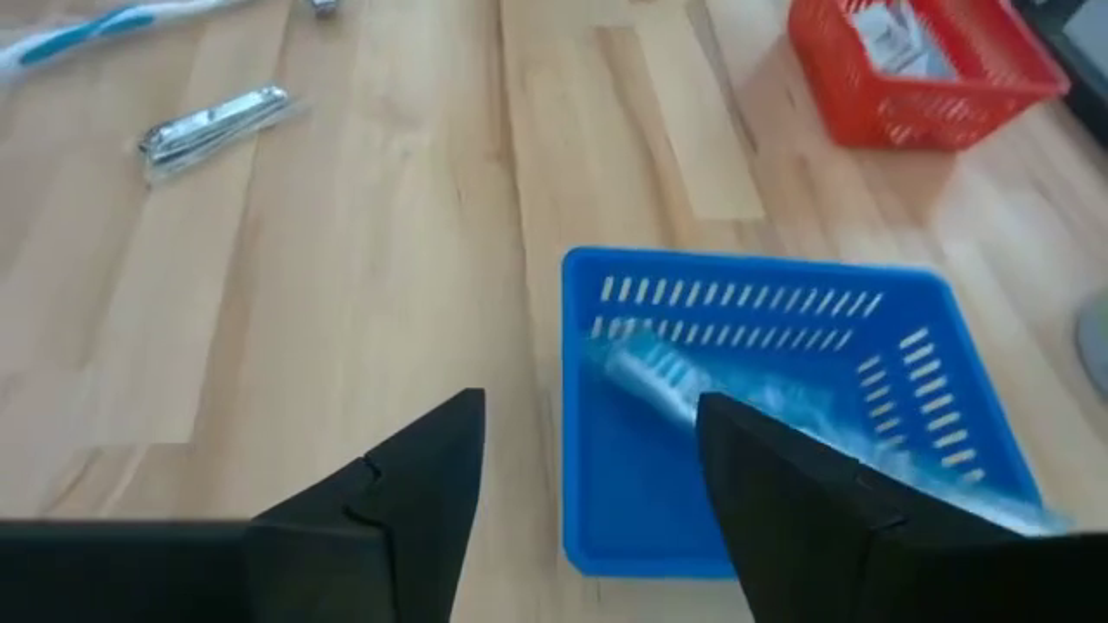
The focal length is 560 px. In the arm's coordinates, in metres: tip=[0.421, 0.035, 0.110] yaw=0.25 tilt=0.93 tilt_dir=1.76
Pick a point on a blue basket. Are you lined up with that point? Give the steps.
Blue basket: pixel (598, 504)
Going straight down, the gripper lands at: (568, 498)
Error right in the picture ≈ 0.018 m
Error up in the picture ≈ 0.012 m
Picture right, in the arm's axes = (cos(yaw), sin(yaw)) = (cos(0.25), sin(0.25)) = (0.969, 0.247)
Picture up, in the arm's axes = (-sin(yaw), cos(yaw)) = (-0.247, 0.969)
Move = error right · picture right + error up · picture up = 0.018 · (0.969, 0.247) + 0.012 · (-0.247, 0.969) = (0.014, 0.016) m
Target = tip + move = (0.421, 0.035) + (0.014, 0.016) = (0.435, 0.051) m
Length of the move = √(0.014² + 0.016²) = 0.021 m
Lined up (within 0.02 m)? 0.021 ≥ 0.02, so no
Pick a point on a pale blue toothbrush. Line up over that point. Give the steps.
Pale blue toothbrush: pixel (667, 371)
Going straight down, the gripper lands at: (568, 498)
Error right in the picture ≈ 0.041 m
Error up in the picture ≈ 0.053 m
Picture right, in the arm's axes = (cos(yaw), sin(yaw)) = (cos(0.25), sin(0.25)) = (0.969, 0.247)
Picture up, in the arm's axes = (-sin(yaw), cos(yaw)) = (-0.247, 0.969)
Move = error right · picture right + error up · picture up = 0.041 · (0.969, 0.247) + 0.053 · (-0.247, 0.969) = (0.027, 0.061) m
Target = tip + move = (0.421, 0.035) + (0.027, 0.061) = (0.448, 0.096) m
Length of the move = √(0.027² + 0.061²) = 0.067 m
Lined up before the move (within 0.02 m)? 0.067 ≥ 0.02, so no
